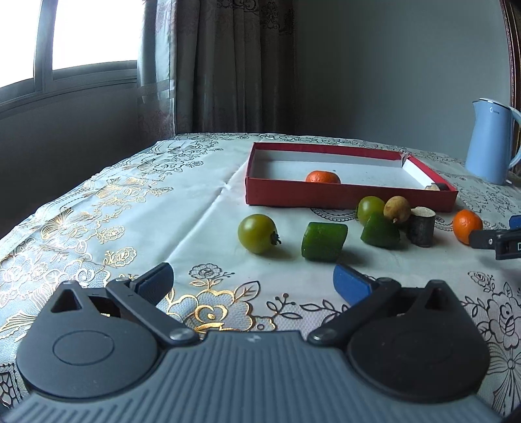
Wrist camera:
Relative to the dark cut stub near (422, 225), the green wedge near (379, 231) is, in the camera's directions, 0.05 m left, 0.00 m down and 0.00 m forward.
Moving the green tomato near (257, 233) over to the dark cut stub requires a horizontal shift in the frame to the right.
Horizontal move in the image needed to bring the dark cut stub to the red tray near (326, 197): left.
If the tan fruit near (396, 209) were picked up and set down at the green tomato near (257, 233), it would have traveled across the image to the left.
The dark cut stub, when compared with the cut green chunk in the photo, sits on the right.
